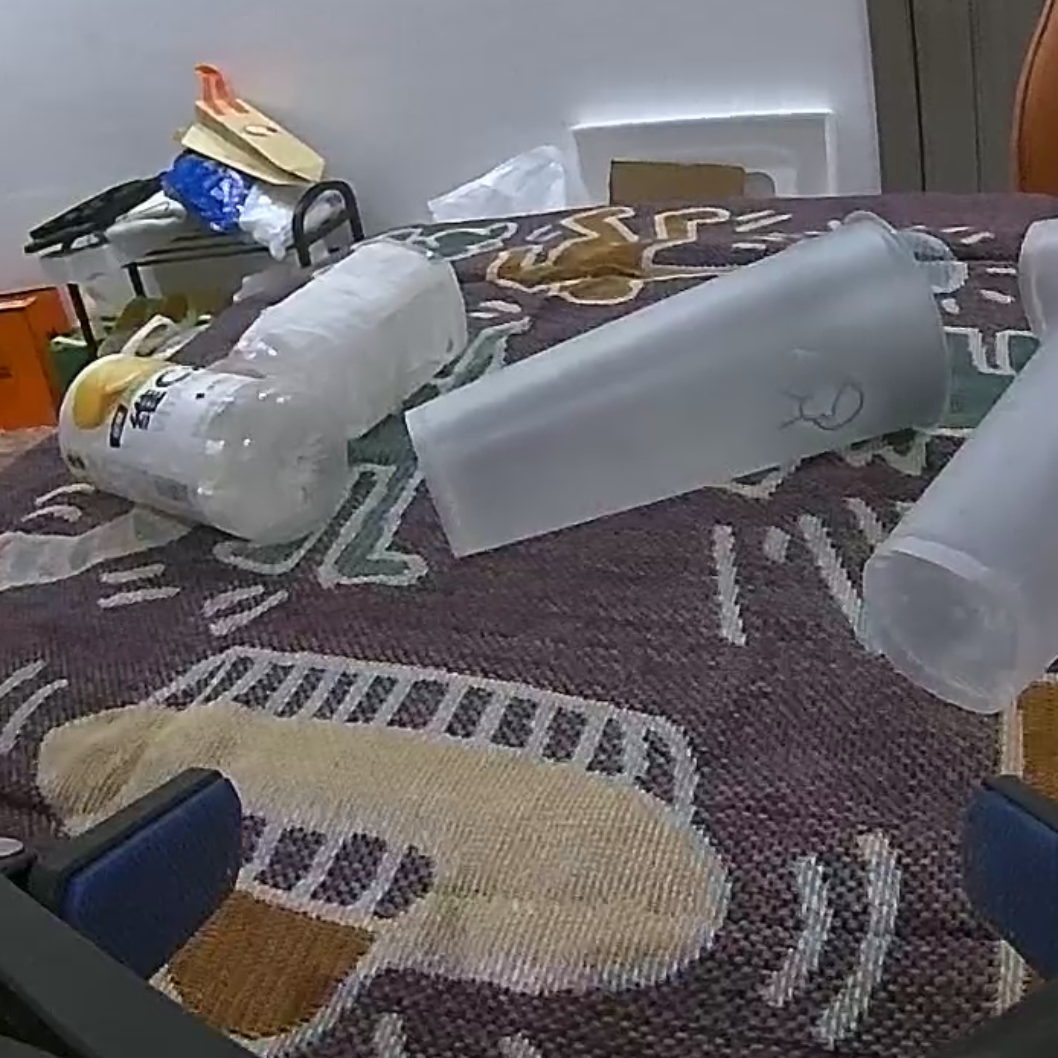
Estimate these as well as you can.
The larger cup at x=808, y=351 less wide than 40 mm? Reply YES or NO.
NO
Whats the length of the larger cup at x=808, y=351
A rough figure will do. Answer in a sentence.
From one end to the other, the larger cup at x=808, y=351 is roughly 186 mm.
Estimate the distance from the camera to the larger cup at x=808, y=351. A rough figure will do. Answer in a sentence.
The estimated depth of the larger cup at x=808, y=351 from the camera is 384 mm.
